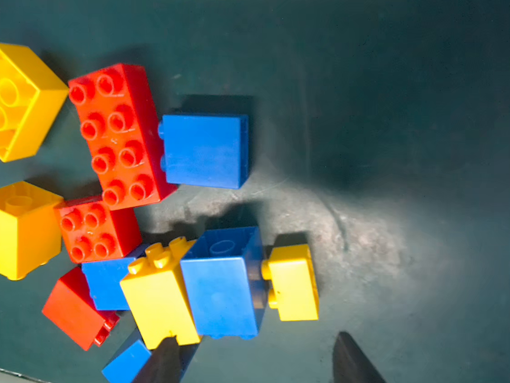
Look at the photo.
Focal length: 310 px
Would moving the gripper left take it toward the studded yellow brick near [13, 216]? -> Yes.
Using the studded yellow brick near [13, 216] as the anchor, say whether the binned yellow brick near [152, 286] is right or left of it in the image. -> Right.
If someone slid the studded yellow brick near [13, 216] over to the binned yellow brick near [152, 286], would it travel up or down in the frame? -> Down.
